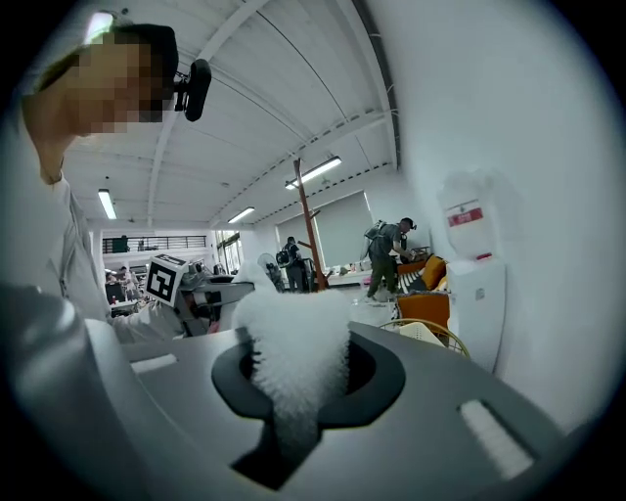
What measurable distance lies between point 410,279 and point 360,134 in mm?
2526

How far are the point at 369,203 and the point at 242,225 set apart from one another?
3885 mm

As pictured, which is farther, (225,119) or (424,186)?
(424,186)

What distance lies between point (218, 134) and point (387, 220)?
3715mm

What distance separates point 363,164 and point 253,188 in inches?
102.05

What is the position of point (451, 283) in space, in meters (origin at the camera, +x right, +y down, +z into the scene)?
(0.804, 0.238, 0.675)

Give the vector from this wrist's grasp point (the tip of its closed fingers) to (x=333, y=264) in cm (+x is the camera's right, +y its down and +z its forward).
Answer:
(51.8, 58.6, 421.9)

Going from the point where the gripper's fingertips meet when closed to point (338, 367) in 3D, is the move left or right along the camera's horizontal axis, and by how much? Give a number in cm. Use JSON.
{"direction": "right", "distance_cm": 2.2}

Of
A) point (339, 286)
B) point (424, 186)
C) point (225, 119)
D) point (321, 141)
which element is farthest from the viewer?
point (339, 286)

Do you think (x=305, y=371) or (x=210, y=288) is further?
(x=210, y=288)

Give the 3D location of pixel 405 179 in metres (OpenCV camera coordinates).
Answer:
(2.170, -1.544, 3.090)

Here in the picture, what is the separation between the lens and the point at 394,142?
213.0cm

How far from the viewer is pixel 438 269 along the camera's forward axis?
4.606ft

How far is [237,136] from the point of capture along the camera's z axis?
162.1cm

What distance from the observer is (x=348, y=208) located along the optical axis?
3982 millimetres

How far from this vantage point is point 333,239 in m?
4.271

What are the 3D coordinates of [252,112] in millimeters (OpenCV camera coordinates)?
(-747, -1555, 1319)

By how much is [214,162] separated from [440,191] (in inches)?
113.40

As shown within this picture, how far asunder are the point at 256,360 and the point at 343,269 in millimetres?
4073

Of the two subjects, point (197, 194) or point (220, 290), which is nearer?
point (220, 290)

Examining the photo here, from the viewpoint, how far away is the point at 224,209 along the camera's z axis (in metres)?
3.623

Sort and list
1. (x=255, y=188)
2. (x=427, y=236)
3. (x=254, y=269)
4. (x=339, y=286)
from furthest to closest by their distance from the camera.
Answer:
(x=339, y=286), (x=255, y=188), (x=427, y=236), (x=254, y=269)

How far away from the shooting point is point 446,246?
1469mm

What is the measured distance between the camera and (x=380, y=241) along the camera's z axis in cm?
232.5

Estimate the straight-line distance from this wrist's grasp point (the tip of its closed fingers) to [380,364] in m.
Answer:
0.063

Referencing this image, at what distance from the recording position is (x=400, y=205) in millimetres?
3206

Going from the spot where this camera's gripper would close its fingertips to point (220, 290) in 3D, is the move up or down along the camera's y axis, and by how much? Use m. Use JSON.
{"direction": "down", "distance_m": 0.023}
